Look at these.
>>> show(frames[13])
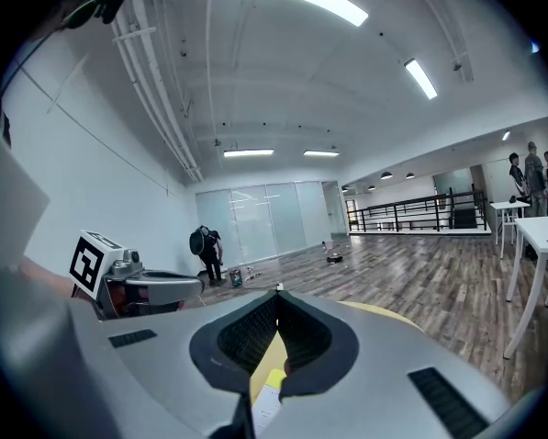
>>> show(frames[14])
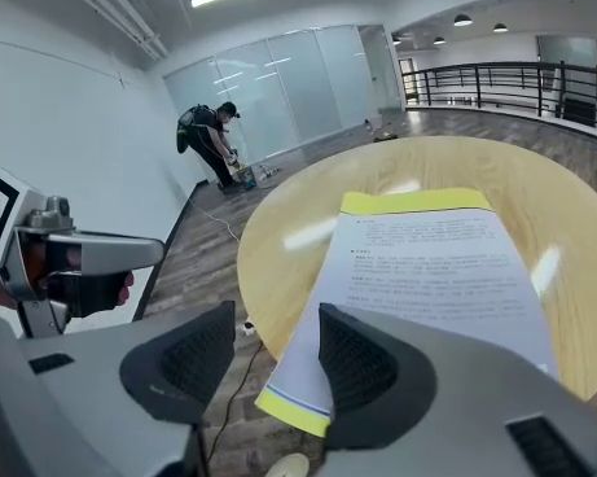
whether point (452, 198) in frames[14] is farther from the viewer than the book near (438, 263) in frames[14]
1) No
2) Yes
2)
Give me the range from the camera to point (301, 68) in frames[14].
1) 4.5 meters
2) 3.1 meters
2)
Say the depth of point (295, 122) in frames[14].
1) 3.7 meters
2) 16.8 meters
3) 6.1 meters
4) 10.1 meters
1)
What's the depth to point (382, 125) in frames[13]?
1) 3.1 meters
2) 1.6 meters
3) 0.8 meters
1)
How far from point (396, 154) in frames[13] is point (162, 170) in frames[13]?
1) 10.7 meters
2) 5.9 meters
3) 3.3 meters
2)
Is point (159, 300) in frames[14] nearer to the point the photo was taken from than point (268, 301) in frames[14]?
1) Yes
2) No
2)
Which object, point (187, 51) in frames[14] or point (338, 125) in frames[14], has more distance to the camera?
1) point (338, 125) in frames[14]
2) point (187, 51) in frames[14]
1)
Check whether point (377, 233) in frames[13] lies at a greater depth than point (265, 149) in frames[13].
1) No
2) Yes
2)
